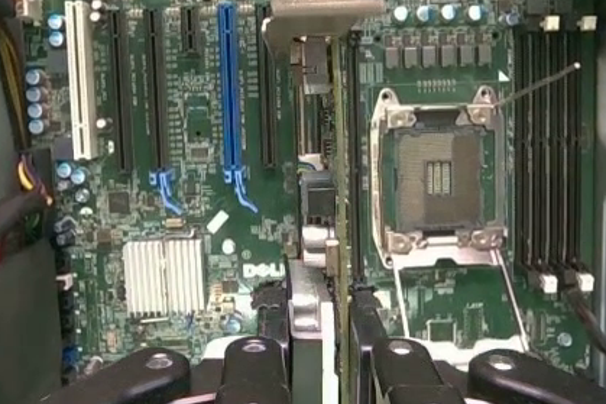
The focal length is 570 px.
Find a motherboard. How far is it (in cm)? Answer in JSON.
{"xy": [421, 139], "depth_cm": 32.1}
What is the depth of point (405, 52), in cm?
31.3
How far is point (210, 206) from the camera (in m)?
0.32
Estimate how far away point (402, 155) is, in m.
0.32
